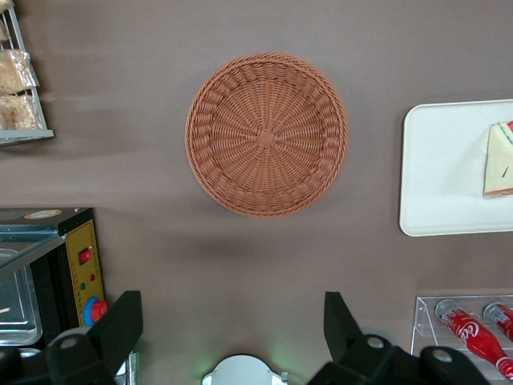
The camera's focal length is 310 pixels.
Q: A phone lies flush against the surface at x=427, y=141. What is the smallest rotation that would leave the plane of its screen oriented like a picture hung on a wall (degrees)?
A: 89
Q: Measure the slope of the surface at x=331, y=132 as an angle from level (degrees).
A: 53
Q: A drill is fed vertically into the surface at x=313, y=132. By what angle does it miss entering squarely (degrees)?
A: 2
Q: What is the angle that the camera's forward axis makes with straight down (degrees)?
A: 13
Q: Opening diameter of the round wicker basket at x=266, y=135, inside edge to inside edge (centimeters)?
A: 27.4
